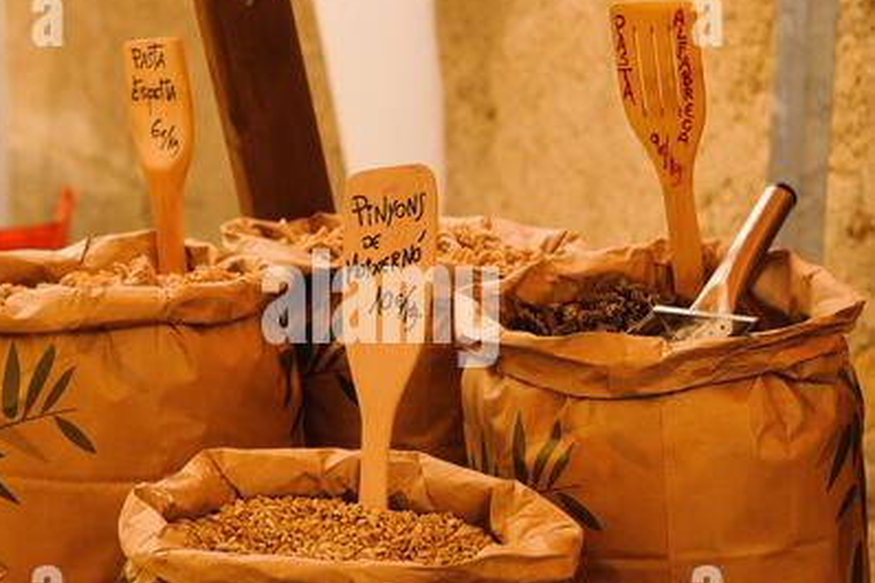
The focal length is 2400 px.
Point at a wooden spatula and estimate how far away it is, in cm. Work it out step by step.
Position in the image: (392, 311)
Opposite edges: (370, 504), (392, 170)
Apparent size = sqrt((392 - 370)**2 + (504 - 170)**2) = 335 px
Real size ~ 24.9 cm
Depth = focal length * real size / apparent size = 2400 * 24.9 / 335 = 178.4 cm
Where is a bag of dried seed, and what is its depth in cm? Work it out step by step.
Position in the image: (333, 546)
Opposite edges: (126, 546), (579, 542)
Apparent size = sqrt((579 - 126)**2 + (546 - 542)**2) = 453 px
Real size ~ 32.4 cm
Depth = focal length * real size / apparent size = 2400 * 32.4 / 453 = 171.7 cm
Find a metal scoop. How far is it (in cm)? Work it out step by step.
Position in the image: (726, 278)
Opposite edges: (678, 339), (794, 192)
Apparent size = sqrt((794 - 678)**2 + (339 - 192)**2) = 187 px
Real size ~ 15.3 cm
Depth = focal length * real size / apparent size = 2400 * 15.3 / 187 = 196.4 cm
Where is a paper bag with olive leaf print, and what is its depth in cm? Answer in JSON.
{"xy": [71, 405], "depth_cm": 194.6}
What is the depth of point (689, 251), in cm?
202.3
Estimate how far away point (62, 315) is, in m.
1.939
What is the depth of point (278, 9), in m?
2.289
